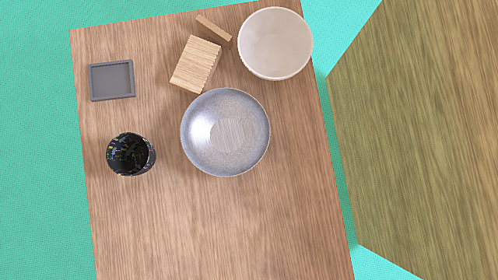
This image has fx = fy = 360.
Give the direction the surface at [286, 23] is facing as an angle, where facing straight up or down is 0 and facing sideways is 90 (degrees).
55 deg
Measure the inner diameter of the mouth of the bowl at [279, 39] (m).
0.166 metres
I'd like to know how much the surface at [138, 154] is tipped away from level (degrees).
1 deg
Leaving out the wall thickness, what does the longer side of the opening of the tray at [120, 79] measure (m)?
0.094 metres
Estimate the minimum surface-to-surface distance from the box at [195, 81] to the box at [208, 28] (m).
0.016 metres
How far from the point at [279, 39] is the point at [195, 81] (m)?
0.237 metres
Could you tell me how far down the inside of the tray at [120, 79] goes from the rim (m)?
0.009 metres
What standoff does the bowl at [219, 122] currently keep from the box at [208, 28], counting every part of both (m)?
0.114 metres
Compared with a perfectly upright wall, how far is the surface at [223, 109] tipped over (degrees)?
63 deg
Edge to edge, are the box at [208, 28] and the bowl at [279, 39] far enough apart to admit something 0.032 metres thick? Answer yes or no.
No
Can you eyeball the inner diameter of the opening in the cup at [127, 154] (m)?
0.088 metres
